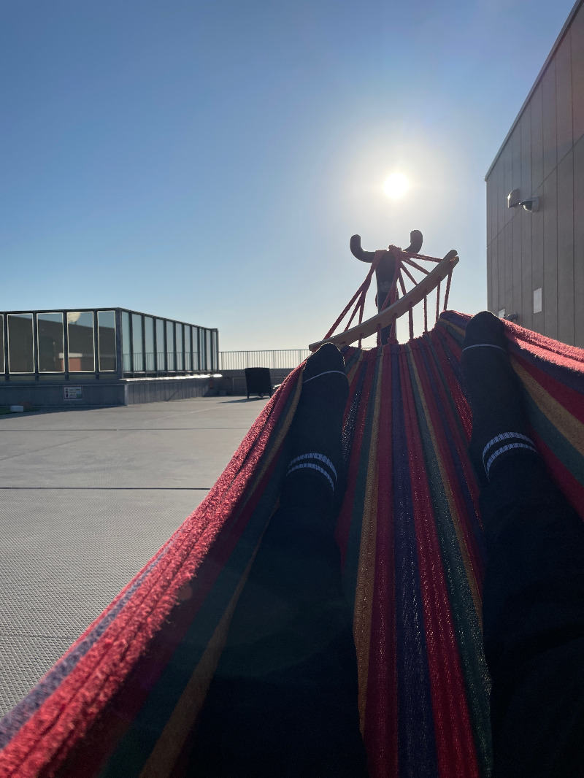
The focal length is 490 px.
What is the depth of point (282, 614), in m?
0.51
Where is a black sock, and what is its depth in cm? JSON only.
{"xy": [493, 398], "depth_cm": 78.8}
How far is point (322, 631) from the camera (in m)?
0.50
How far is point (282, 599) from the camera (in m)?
0.52
